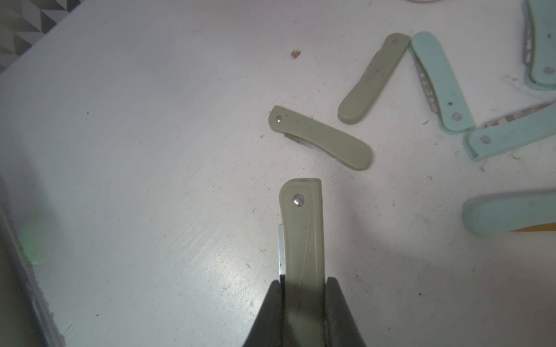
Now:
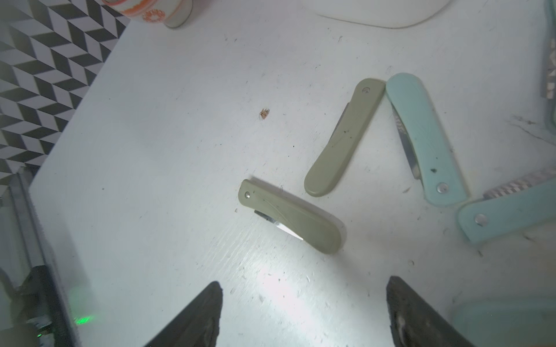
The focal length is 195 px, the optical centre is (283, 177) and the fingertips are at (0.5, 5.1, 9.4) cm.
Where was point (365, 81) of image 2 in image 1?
[393, 34]
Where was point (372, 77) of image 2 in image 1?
[400, 32]
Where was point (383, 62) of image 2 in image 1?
[406, 26]
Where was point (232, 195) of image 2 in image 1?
[259, 122]
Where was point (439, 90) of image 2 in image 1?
[452, 49]
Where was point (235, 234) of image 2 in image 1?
[260, 158]
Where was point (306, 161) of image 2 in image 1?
[336, 96]
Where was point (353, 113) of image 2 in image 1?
[383, 57]
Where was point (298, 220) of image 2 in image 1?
[330, 143]
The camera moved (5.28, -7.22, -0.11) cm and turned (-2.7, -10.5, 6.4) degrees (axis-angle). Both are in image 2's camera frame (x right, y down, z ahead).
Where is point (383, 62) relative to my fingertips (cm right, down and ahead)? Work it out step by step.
In image 1: (406, 26)
Lens distortion: small
With the camera's turn undone = (406, 26) rotated by (2.7, 10.5, -6.4) degrees = (447, -31)
Disparity in y = -31 - 62 = -93 px
Pixels from centre = -31 - 177 = -208 px
Depth = (focal length × move down - pixels from centre × move ahead) / disparity = (195 × (-7.22) - (-208) × (-0.11)) / (-93) = (-1407.9 - 22.88) / (-93) = -1430.78 / (-93) = 15.4 cm
Right of the camera ≈ 7.9 cm
Down from the camera ≈ -8.5 cm
From the fingertips = (right, down, depth) - fingertips = (7.9, -8.5, 15.4) - (0.5, 5.1, 9.4) = (7.4, -13.6, 6.0) cm
Between the fingers? no
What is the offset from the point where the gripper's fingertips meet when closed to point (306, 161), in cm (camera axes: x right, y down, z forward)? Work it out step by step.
In image 1: (336, 96)
Lens distortion: small
With the camera's turn undone = (336, 96) rotated by (2.7, 10.5, -6.4) degrees = (367, 71)
Disparity in y = 71 - 161 = -90 px
Pixels from centre = 71 - 177 = -106 px
Depth = (focal length × move down - pixels from centre × move ahead) / disparity = (195 × (-7.22) - (-106) × (-0.11)) / (-90) = (-1407.9 - 11.66) / (-90) = -1419.56 / (-90) = 15.8 cm
Right of the camera = (x - centre x) × depth / focal length = (306 - 283) × 15.8 / 195 = 1.9 cm
Down from the camera = (y - centre y) × depth / focal length = (161 - 177) × 15.8 / 195 = -1.3 cm
From the fingertips = (right, down, depth) - fingertips = (1.9, -1.3, 15.8) - (0.5, 5.1, 9.4) = (1.4, -6.4, 6.4) cm
Between the fingers? no
